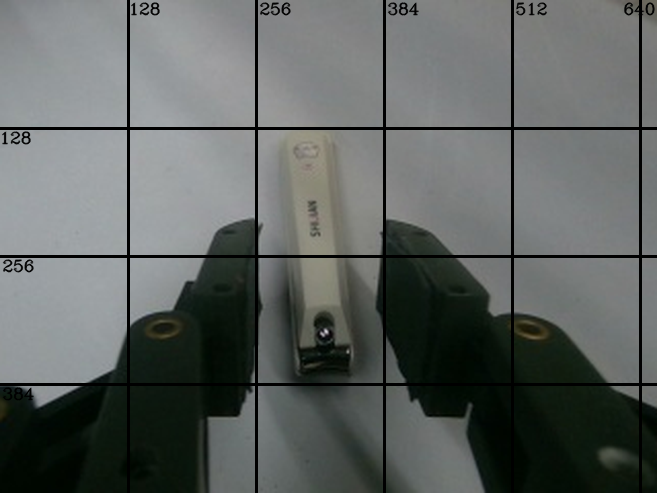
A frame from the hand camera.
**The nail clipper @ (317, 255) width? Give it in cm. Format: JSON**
{"estimate_cm": 1.4}

